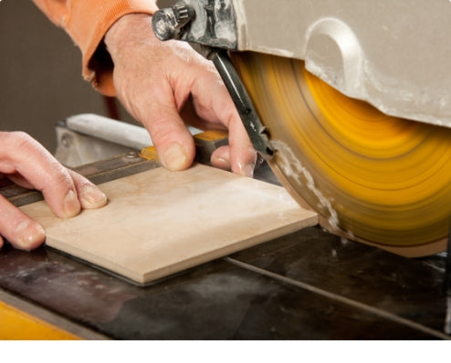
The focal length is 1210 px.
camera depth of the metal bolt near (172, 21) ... 94.0 cm.
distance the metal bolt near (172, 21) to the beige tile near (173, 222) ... 16.3 cm.
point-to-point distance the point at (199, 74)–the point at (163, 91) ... 3.9 cm.
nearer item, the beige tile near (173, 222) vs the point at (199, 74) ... The beige tile near (173, 222).
